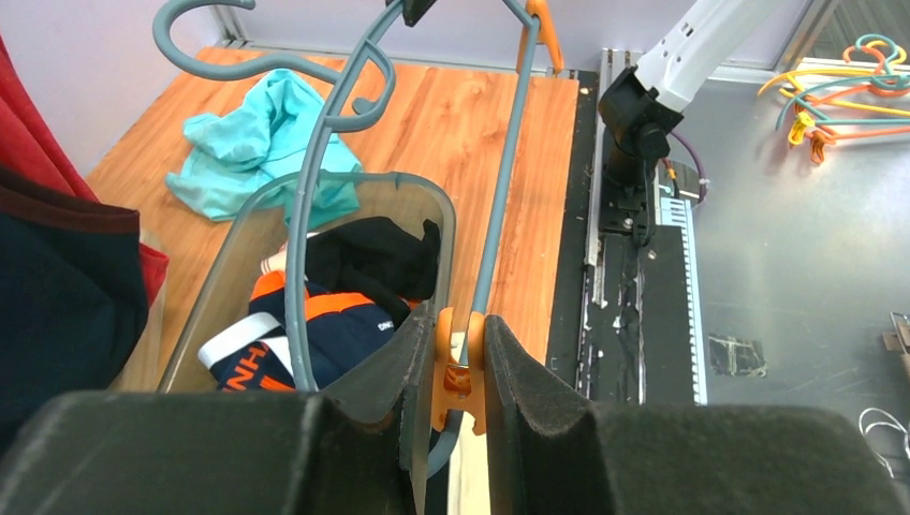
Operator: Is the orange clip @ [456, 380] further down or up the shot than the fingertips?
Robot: down
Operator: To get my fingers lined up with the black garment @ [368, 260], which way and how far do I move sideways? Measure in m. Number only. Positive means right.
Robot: -0.101
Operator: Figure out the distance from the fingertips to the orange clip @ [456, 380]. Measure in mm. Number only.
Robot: 21
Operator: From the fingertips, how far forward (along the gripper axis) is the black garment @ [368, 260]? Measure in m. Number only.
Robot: 0.225
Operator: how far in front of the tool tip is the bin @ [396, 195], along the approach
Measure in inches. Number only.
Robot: 13.3
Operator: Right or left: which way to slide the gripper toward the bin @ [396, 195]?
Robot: left
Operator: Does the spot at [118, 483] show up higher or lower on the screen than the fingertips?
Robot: lower
